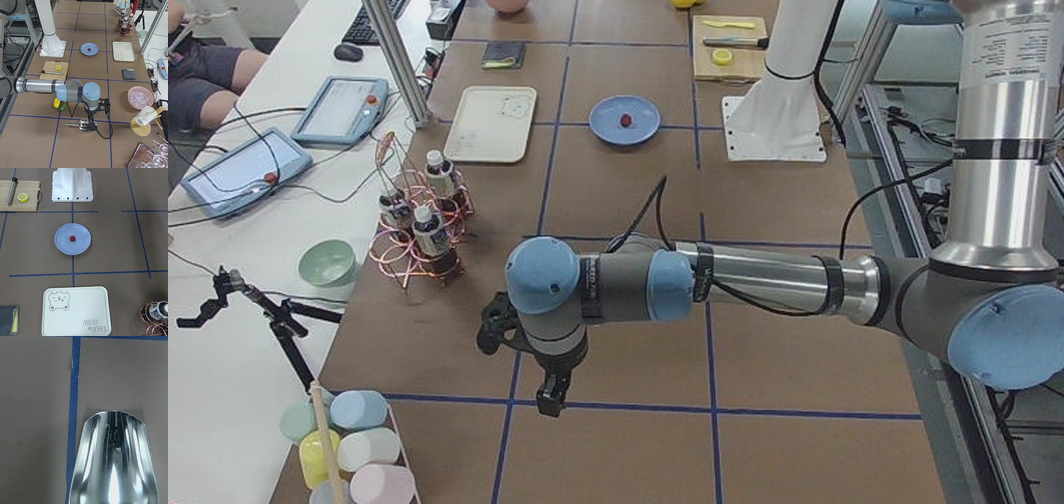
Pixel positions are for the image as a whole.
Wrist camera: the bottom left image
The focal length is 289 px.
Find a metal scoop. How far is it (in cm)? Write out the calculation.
Location: (112, 481)
Edge pixels: (72, 476), (155, 476)
Size in pixels = 155 − 72 = 83 px
Actual size ≈ 9.6 cm
Depth = focal length × actual size / size in pixels = 289 × 9.6 / 83 = 33.4 cm
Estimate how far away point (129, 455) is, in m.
0.34
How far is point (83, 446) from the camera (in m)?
0.34
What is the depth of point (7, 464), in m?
0.35
